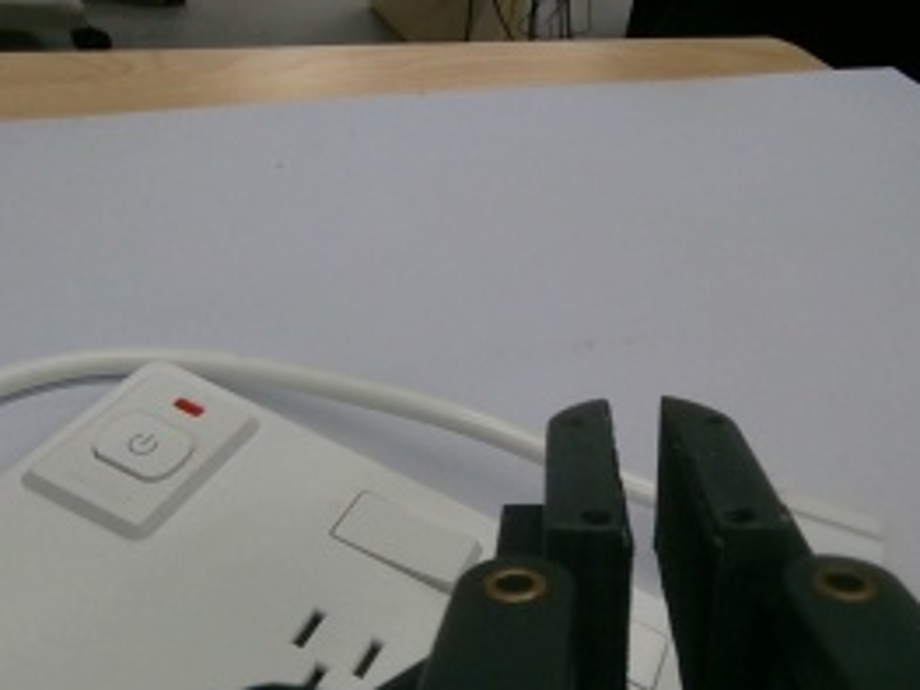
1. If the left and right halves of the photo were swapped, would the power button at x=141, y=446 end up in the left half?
no
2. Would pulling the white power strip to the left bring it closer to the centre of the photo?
no
